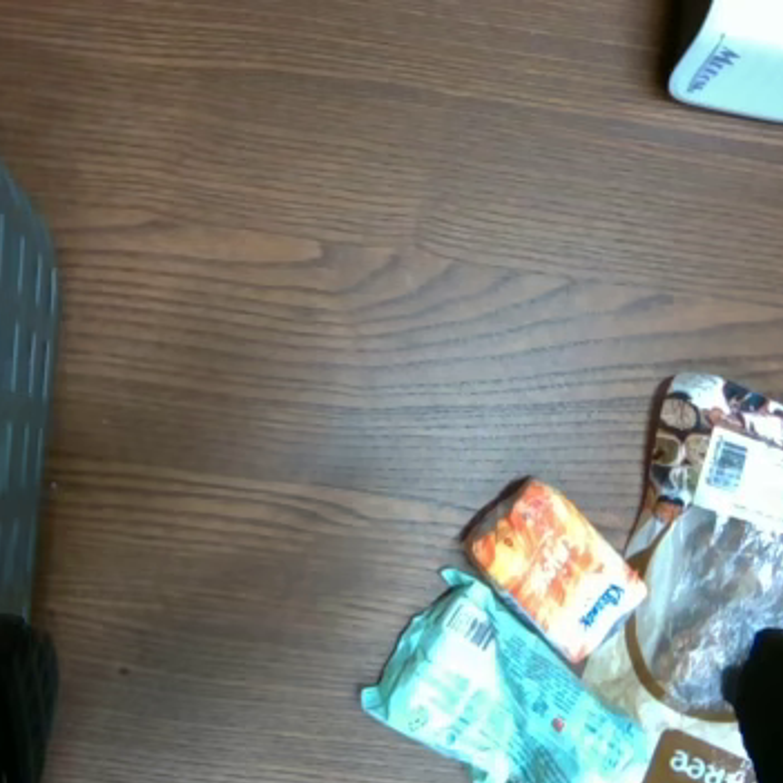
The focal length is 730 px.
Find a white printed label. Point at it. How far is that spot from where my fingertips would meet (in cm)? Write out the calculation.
Where the fingertips would meet: at (384, 659), depth ≈ 9.5 cm
White printed label: at (757, 478), depth ≈ 34.2 cm
Forward = object depth - fingertip depth = 34.2 - 9.5 = 24.7 cm
Right of the fingertips ≈ 17.4 cm
Down from the fingertips ≈ 0.2 cm
Straight-line distance = sqrt(forward^2 + right^2 + down^2) = sqrt(24.7^2 + 17.4^2 + 0.2^2) = 30.2 cm
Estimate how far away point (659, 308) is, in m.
0.381
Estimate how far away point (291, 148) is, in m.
0.370
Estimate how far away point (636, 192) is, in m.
0.385
